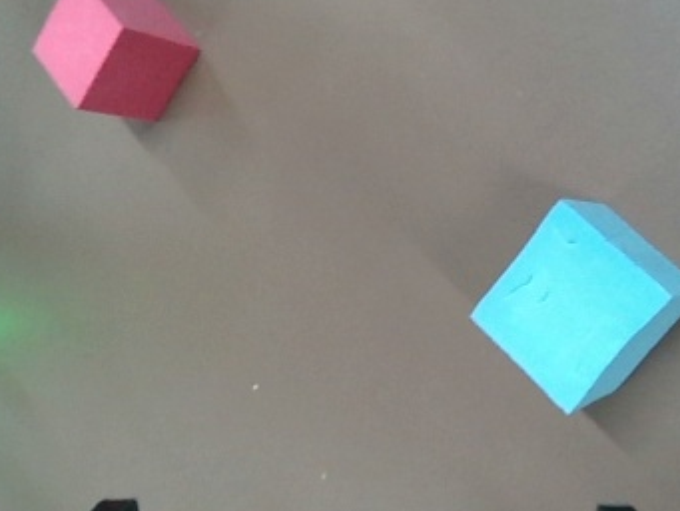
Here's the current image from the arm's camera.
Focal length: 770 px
How far away from the viewer does the surface at (573, 462) sit? Reply in plain English.
=> Close to 356 mm.
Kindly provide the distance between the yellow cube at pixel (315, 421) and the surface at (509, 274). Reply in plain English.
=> I can't tell, because I don't see any yellow cube.
Can you see a red cube?
=> yes
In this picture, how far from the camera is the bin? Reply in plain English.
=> I don't see the bin anywhere in the frame.
Give me the range from the camera to the surface at (30, 342). Reply in plain English.
=> Around 602 mm.
